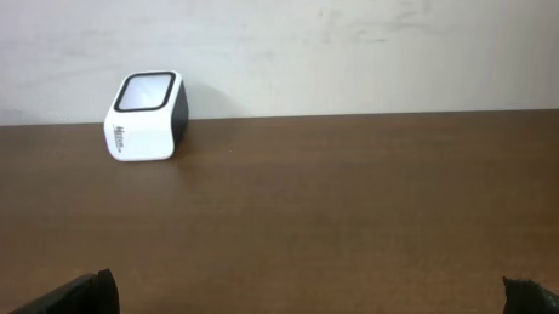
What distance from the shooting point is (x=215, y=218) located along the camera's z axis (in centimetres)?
42.0

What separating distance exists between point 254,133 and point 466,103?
0.338 metres

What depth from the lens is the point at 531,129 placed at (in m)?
0.535

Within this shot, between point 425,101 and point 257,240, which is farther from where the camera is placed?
point 425,101

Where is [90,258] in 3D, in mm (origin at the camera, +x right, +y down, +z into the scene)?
(-179, 97, 383)

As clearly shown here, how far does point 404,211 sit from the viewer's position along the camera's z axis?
1.311 feet

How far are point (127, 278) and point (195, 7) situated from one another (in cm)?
39.8

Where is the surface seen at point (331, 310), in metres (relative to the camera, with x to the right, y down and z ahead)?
(0.041, 0.119, 0.303)

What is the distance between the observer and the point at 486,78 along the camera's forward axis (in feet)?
1.919

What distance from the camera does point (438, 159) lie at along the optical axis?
484mm

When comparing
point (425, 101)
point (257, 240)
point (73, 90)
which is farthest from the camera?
point (73, 90)

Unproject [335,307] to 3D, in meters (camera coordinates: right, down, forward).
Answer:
(0.044, 0.117, 0.305)

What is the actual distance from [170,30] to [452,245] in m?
0.493

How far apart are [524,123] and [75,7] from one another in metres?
0.687

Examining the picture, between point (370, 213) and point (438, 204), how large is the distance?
7.4cm

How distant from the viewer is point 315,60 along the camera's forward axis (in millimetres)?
600

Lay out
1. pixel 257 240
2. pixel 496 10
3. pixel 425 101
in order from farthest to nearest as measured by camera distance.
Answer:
pixel 425 101 > pixel 496 10 > pixel 257 240

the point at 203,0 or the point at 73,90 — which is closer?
the point at 203,0

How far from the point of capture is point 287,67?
24.03 inches

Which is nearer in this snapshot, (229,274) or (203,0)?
(229,274)

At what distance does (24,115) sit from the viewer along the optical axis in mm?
702

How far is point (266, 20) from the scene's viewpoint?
1.903 ft

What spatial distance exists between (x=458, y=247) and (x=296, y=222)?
0.156 meters
